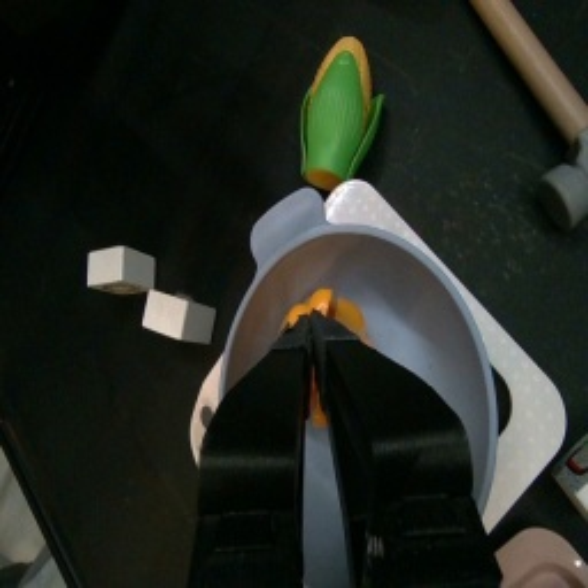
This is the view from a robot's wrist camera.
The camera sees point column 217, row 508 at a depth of 7 centimetres.
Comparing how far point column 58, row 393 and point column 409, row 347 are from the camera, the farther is point column 58, row 393.
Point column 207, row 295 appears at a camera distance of 28 centimetres.
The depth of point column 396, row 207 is 24 centimetres.
